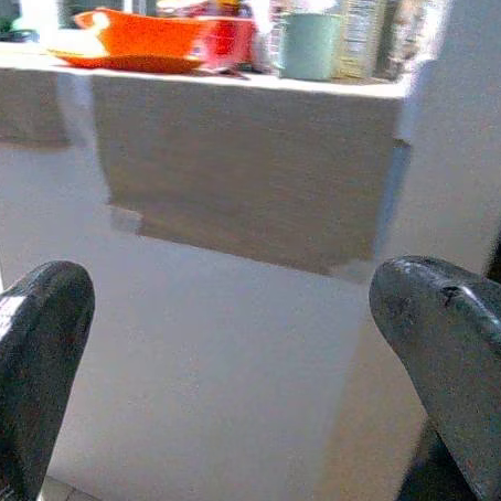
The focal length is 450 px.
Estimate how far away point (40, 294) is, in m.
0.079
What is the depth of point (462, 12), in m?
0.357
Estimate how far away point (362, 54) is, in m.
0.725
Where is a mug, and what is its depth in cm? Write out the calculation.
Pixel: (310, 33)
Edges: (281, 42), (337, 49)
Apparent span = √((337 - 281)² + (49 - 42)²) = 56 px
Actual span ≈ 7.6 cm
Depth = focal length · actual span / apparent span = 450 · 7.6 / 56 = 61.1 cm
